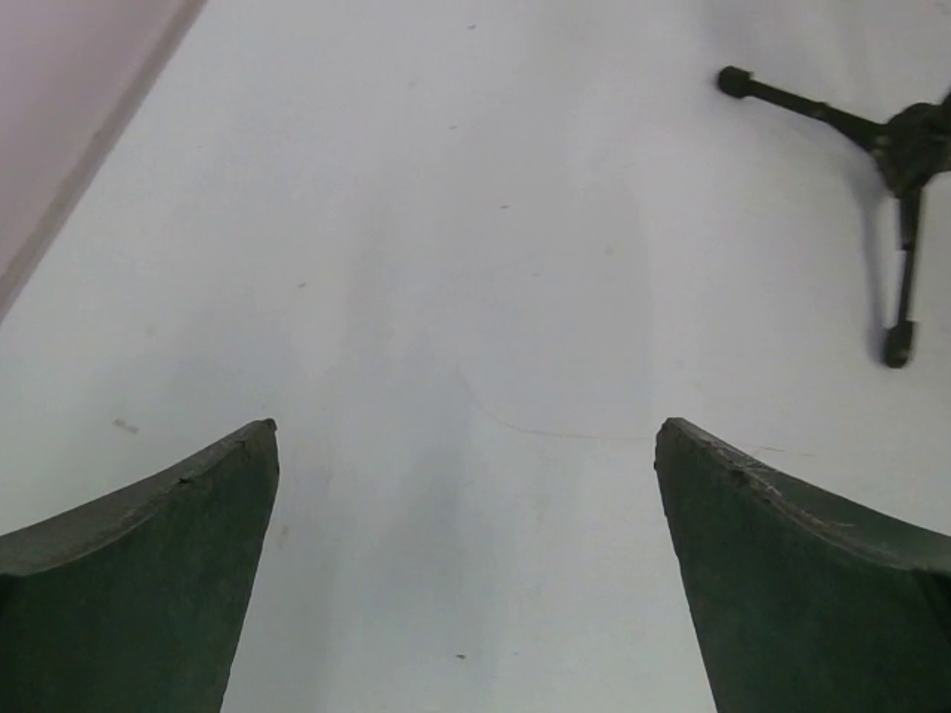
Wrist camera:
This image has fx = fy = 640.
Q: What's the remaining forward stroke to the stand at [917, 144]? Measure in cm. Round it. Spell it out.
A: Twenty-one centimetres.
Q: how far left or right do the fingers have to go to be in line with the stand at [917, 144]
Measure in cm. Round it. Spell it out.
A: Right: twenty-three centimetres.
